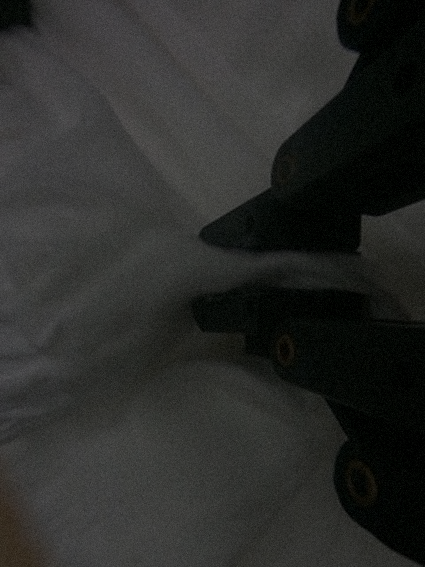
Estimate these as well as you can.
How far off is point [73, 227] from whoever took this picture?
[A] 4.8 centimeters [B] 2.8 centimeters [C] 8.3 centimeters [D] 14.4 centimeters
D
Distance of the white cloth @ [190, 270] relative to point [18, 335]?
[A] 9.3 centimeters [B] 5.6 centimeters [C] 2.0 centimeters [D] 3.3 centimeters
A
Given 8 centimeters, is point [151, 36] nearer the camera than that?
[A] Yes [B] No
B
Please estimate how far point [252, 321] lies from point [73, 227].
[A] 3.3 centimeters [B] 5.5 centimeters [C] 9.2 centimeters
C
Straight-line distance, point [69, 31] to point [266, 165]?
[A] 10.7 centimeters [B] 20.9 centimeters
A
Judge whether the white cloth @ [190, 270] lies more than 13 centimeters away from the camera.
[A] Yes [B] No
B
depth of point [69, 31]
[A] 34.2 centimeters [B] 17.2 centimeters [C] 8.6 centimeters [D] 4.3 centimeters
B
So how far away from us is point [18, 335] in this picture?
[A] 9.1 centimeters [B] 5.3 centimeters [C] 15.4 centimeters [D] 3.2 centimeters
C
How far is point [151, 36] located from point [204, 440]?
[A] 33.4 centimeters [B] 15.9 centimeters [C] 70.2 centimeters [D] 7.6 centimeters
B
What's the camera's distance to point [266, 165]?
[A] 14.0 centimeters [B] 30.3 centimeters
A
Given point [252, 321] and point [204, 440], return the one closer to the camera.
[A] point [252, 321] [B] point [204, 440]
A
